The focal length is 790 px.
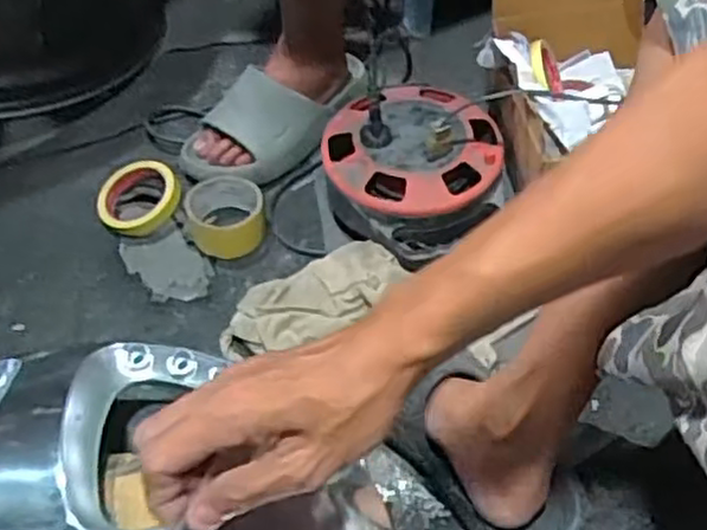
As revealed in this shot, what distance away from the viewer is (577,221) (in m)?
0.358

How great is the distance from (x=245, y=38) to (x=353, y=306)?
55.5 centimetres

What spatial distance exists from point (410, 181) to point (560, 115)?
0.178 m

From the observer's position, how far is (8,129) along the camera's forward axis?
1.087m

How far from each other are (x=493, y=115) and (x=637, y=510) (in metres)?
0.466

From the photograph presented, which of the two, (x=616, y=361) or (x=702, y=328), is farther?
(x=616, y=361)

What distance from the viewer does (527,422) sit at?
60.5cm

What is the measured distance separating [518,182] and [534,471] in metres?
0.422

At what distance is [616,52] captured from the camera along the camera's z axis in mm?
981

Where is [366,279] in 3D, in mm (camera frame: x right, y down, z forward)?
(15, 15, 822)

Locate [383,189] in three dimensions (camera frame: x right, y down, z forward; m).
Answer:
(0.034, -0.084, 0.877)

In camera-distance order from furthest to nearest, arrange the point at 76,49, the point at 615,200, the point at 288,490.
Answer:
1. the point at 76,49
2. the point at 288,490
3. the point at 615,200

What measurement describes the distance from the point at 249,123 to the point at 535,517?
0.568 m

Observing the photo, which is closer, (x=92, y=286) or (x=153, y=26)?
(x=92, y=286)

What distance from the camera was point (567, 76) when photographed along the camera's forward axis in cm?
97.9

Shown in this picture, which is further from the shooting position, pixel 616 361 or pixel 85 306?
pixel 85 306

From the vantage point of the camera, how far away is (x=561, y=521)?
25.79 inches

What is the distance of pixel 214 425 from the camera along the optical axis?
38.8 centimetres

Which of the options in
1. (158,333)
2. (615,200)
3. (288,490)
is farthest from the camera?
(158,333)

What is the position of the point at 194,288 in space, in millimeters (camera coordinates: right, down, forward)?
(-173, 25, 910)

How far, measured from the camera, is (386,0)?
48.37 inches

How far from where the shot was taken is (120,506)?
528 mm

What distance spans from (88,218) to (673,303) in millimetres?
726
